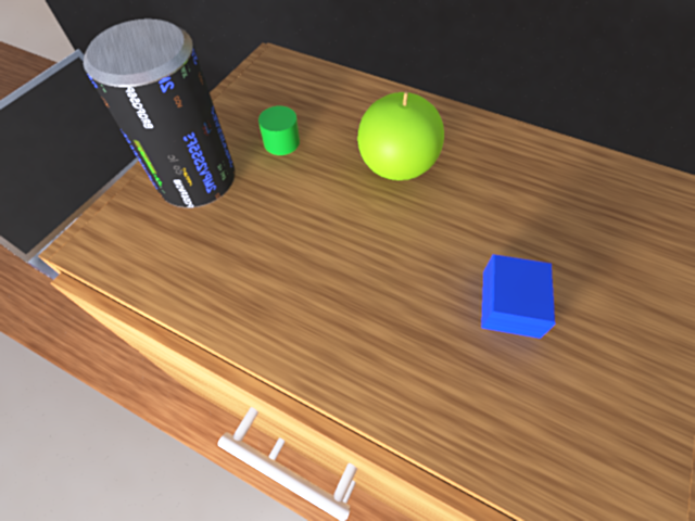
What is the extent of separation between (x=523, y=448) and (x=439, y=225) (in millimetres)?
167

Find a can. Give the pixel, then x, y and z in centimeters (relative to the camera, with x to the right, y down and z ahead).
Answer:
(163, 109), at (-11.5, -9.5, 26.3)

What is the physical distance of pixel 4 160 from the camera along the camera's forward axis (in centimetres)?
66.0

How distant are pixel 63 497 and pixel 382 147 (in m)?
1.506

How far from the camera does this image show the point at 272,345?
0.285 meters

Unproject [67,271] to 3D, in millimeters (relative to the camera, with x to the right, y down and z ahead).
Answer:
(-211, 9, 318)

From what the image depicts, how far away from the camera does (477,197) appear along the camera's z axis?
1.150ft

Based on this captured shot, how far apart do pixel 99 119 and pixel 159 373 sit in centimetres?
47.1

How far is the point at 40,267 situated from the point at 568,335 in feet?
2.507

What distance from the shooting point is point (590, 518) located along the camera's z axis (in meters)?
0.232

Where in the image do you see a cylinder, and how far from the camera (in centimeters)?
[279,130], 35.5 centimeters

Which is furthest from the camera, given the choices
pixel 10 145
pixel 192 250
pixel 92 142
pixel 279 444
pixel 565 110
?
pixel 565 110

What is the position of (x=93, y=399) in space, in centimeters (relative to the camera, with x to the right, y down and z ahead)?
(-84.4, 46.5, 140.1)

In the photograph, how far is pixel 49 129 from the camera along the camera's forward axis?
69.9cm

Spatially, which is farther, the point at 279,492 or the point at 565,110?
the point at 565,110

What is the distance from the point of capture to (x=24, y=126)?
67.5 centimetres

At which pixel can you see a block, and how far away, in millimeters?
(518,296), 273 millimeters

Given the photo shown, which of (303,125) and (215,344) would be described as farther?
(303,125)

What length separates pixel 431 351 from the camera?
11.10 inches

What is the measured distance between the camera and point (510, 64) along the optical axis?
816 mm
